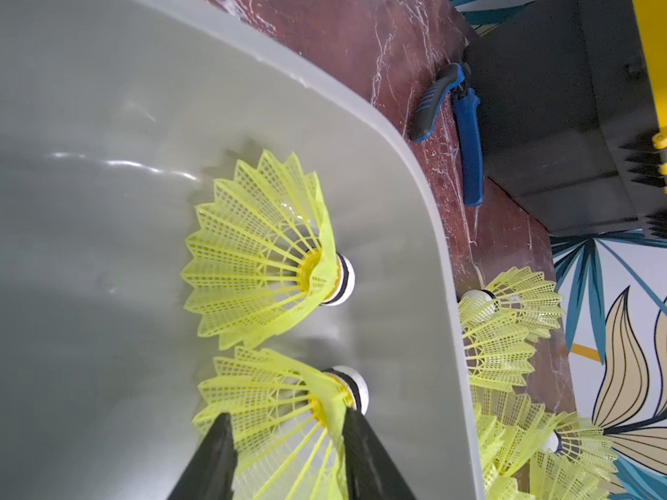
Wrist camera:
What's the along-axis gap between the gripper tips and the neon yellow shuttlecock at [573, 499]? The neon yellow shuttlecock at [573, 499] is 0.10 m ahead.
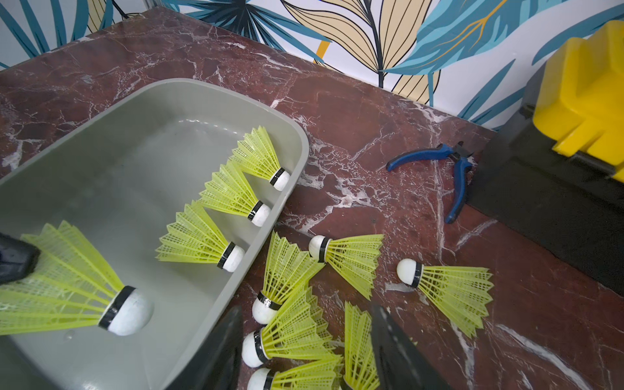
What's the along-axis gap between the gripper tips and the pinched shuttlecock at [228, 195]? The pinched shuttlecock at [228, 195] is 0.16 m ahead.
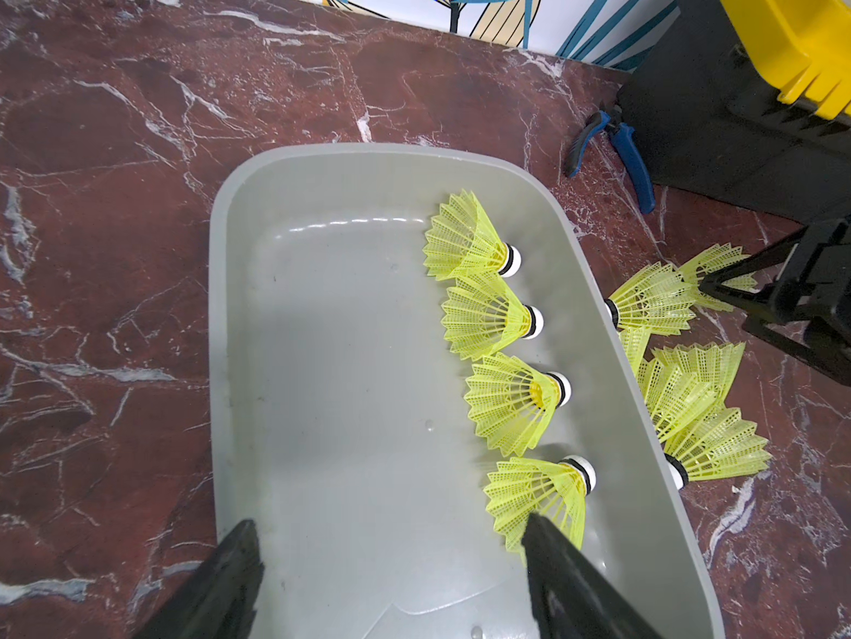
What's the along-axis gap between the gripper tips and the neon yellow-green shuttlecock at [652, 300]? The neon yellow-green shuttlecock at [652, 300] is 0.23 m ahead.
